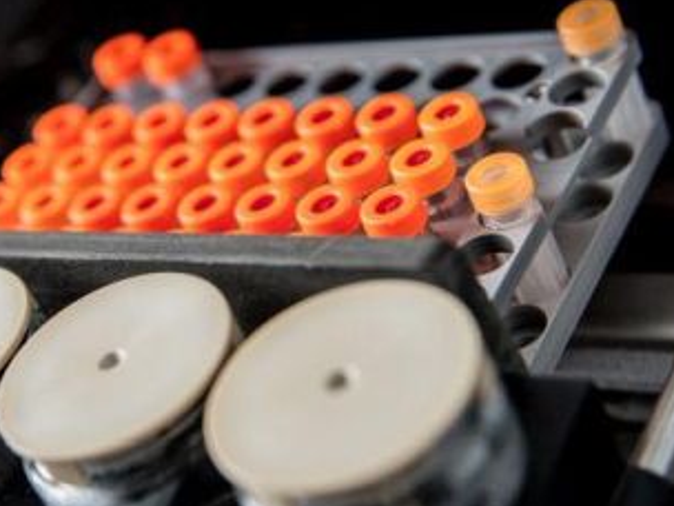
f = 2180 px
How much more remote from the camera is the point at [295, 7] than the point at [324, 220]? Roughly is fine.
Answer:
124 mm
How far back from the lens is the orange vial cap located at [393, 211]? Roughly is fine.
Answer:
407 mm
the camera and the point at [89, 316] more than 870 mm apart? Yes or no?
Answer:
no
